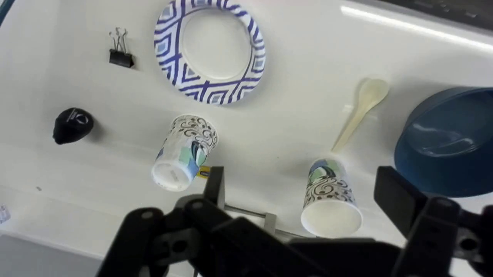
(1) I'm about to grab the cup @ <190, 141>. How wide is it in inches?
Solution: About 2.6 in
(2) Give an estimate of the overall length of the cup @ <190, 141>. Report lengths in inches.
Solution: About 5.1 in
